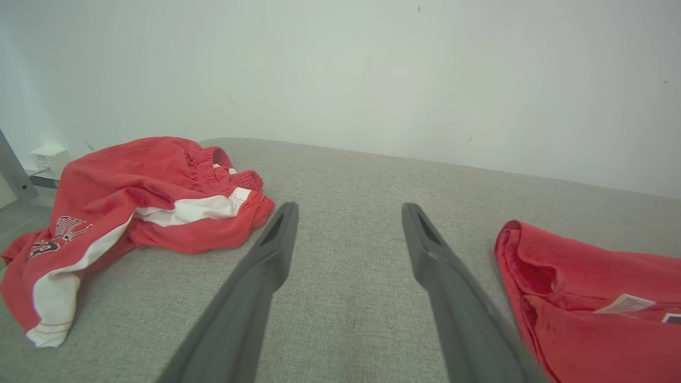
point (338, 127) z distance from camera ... 63.8 centimeters
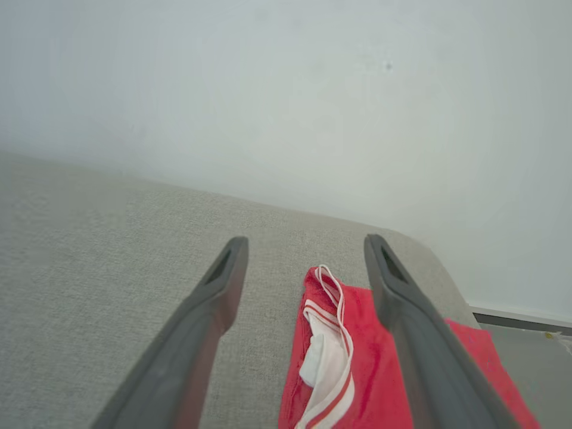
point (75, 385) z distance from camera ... 18.2 centimeters
